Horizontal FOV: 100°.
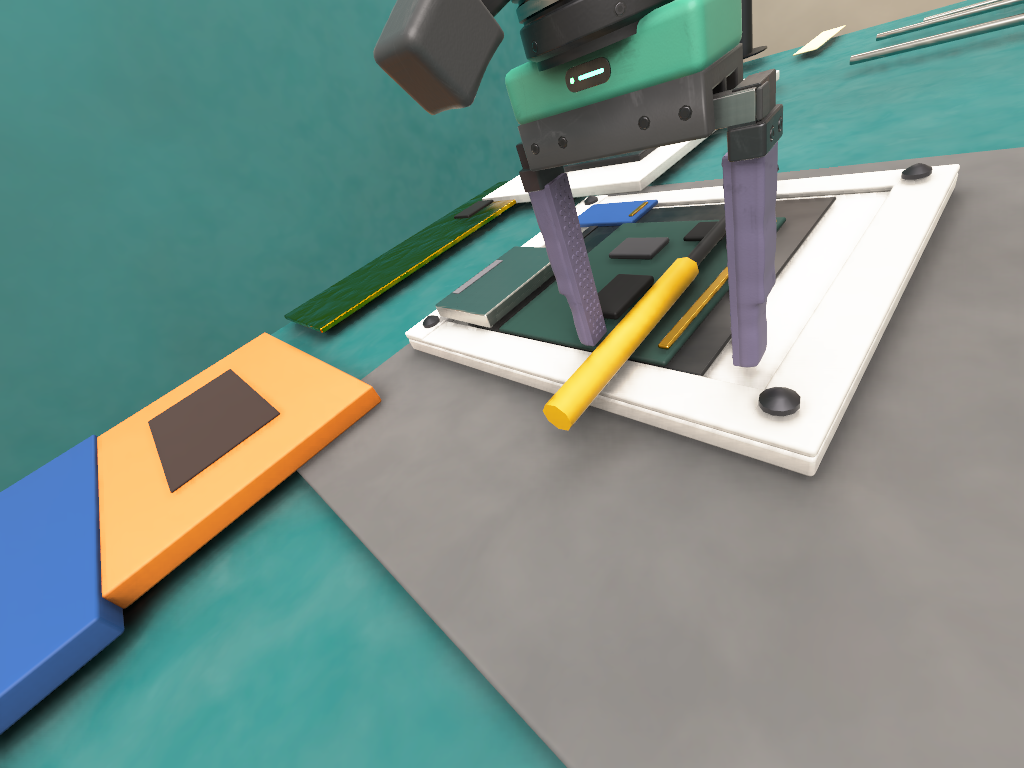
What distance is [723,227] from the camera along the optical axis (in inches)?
12.21

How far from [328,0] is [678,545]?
119.5 cm

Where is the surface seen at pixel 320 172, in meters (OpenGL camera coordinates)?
(-0.420, 0.464, -0.947)

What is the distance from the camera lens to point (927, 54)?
0.590 m

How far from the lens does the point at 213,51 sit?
30.84 inches

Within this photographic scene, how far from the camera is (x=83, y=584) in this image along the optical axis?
26.4cm

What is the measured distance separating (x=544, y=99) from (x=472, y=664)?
0.234 meters

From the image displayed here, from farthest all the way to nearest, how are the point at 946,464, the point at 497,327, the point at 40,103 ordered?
the point at 40,103 > the point at 497,327 > the point at 946,464

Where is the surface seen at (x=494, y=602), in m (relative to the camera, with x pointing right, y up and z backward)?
(-0.008, -0.095, -0.187)

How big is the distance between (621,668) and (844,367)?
0.534 ft

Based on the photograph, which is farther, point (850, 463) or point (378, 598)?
point (378, 598)

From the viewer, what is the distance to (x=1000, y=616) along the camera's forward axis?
5.10 inches

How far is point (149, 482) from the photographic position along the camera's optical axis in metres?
0.341

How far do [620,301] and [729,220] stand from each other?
0.395ft

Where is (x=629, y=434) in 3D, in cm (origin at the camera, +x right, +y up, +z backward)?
(6.4, -2.7, -23.4)

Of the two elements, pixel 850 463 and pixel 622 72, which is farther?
pixel 850 463

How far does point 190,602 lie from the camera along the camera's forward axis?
0.264m

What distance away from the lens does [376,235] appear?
106.3cm

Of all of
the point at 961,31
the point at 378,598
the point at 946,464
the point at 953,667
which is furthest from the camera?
the point at 961,31

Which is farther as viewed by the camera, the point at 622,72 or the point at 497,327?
the point at 497,327

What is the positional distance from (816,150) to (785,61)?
0.587 m

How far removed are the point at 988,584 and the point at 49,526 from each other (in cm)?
55.2

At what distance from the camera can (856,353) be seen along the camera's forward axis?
0.201 m
